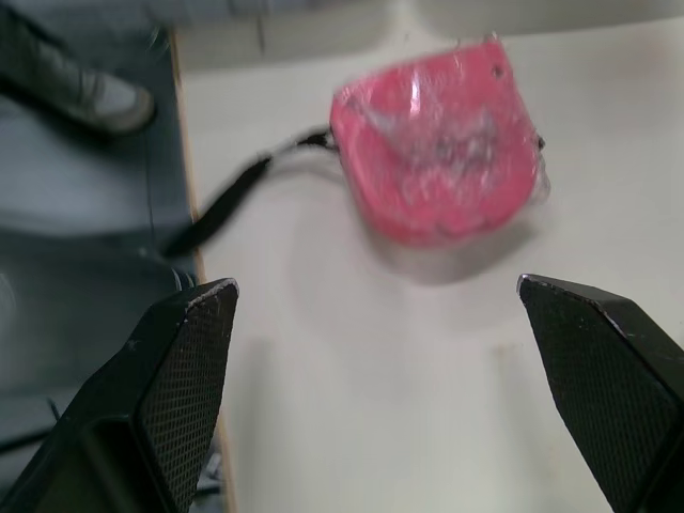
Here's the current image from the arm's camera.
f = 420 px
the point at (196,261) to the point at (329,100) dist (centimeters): 6.8
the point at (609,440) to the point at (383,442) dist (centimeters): 6.8
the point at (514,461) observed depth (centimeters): 12.1
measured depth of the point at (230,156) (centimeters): 13.6
